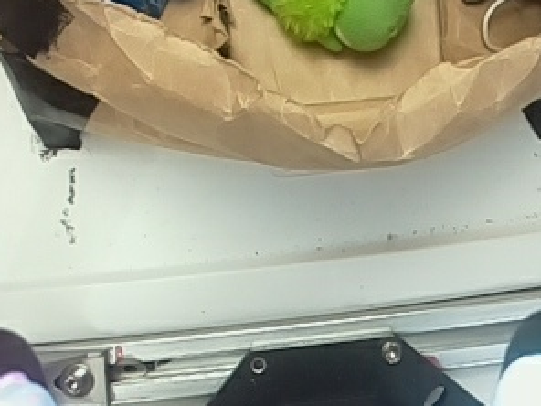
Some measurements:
1. Calculate the distance from the surface at (483,251) to the surface at (205,191). Round it.
0.13 m
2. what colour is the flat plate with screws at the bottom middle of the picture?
it's black
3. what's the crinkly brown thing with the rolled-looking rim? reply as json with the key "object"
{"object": "paper bag"}
4. Give me the direct distance from the white table near (322,216) to the surface at (262,10). Round it.
0.10 m
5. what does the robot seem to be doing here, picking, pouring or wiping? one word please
picking
